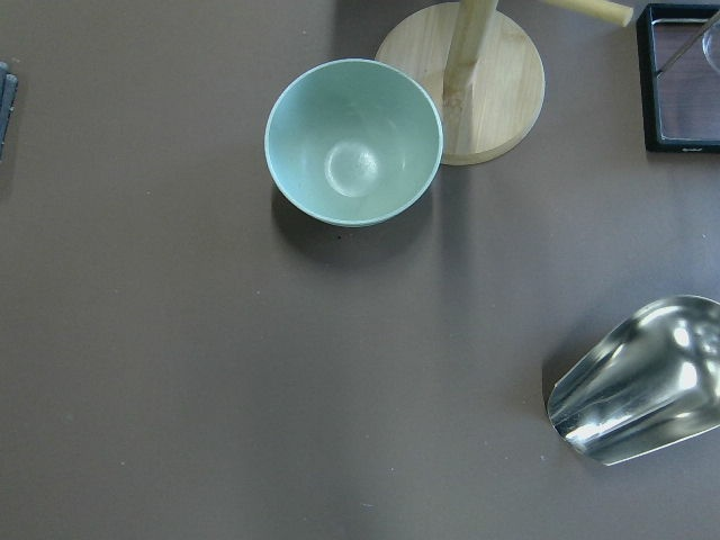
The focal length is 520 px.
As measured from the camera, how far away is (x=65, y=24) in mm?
484

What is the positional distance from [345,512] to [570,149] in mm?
351

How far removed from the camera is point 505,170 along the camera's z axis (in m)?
0.446

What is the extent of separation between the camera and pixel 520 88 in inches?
17.69

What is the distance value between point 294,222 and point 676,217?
32.0cm

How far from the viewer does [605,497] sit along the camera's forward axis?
1.288 ft

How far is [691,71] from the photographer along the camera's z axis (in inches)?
17.92

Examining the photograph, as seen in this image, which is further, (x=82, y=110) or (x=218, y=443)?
(x=82, y=110)

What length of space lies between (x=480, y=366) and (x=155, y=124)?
0.349 meters

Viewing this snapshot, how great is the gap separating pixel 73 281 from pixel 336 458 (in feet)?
0.861

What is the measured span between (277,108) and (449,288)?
7.75 inches

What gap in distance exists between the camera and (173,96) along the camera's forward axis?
1.531 ft

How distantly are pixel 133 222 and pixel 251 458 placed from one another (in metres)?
0.220

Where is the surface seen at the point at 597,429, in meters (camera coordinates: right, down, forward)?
(0.177, 0.120, 0.388)

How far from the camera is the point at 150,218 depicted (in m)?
0.445

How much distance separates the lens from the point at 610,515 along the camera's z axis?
390 millimetres

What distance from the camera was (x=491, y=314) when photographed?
422 mm

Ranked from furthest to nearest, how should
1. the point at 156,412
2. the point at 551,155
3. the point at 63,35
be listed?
the point at 63,35 > the point at 551,155 > the point at 156,412

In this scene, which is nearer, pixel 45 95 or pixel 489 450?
pixel 489 450

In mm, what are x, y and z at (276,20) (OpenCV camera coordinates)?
(-78, -228, 479)

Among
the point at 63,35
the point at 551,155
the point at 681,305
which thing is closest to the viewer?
the point at 681,305

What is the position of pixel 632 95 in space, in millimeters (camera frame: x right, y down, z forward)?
(239, -153, 457)
